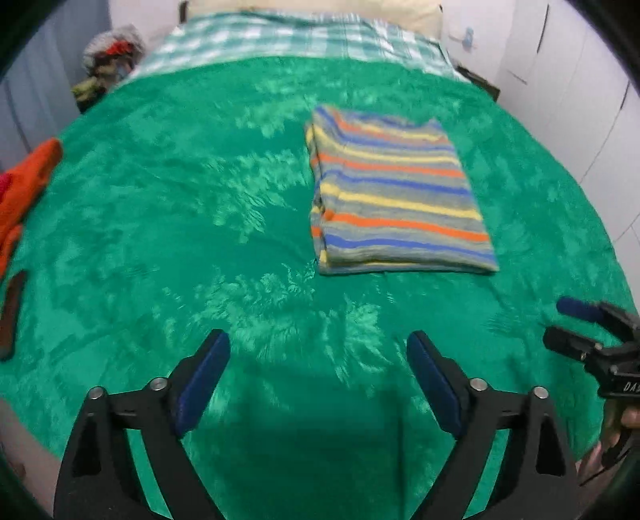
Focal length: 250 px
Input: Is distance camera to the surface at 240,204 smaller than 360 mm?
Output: yes
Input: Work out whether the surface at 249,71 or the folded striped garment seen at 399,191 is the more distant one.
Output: surface at 249,71
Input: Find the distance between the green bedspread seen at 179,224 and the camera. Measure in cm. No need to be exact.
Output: 21
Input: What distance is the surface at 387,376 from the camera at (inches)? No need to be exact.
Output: 6
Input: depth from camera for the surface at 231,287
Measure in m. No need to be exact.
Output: 0.18
